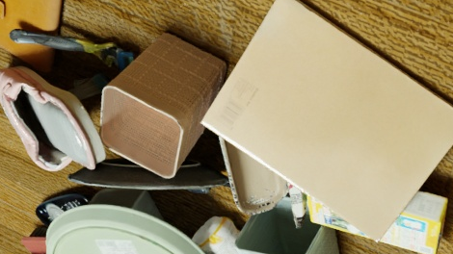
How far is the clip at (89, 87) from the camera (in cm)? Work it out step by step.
Edges: (70, 92), (109, 79)
Actual size parallel to the image plane: about 4.7 cm
Size in pixels = sqrt((109 - 70)^2 + (92 - 79)^2) = 41 px
Focal length: about 880 px
Distance = focal length * actual size / size in pixels = 880 * 4.7 / 41 = 100.9 cm
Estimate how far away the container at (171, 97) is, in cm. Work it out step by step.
Edges: (186, 41), (127, 159)
Actual size parallel to the image plane: about 13.5 cm
Size in pixels = sqrt((186 - 127)^2 + (159 - 41)^2) = 132 px
Distance = focal length * actual size / size in pixels = 880 * 13.5 / 132 = 90.0 cm
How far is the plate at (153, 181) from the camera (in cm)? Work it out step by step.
Edges: (69, 175), (229, 181)
Actual size parallel to the image plane: about 17.7 cm
Size in pixels = sqrt((229 - 69)^2 + (181 - 175)^2) = 160 px
Distance = focal length * actual size / size in pixels = 880 * 17.7 / 160 = 97.3 cm
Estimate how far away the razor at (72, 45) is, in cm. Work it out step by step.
Edges: (13, 29), (133, 61)
Actual size parallel to the image plane: about 13.5 cm
Size in pixels = sqrt((133 - 13)^2 + (61 - 29)^2) = 124 px
Distance = focal length * actual size / size in pixels = 880 * 13.5 / 124 = 95.8 cm
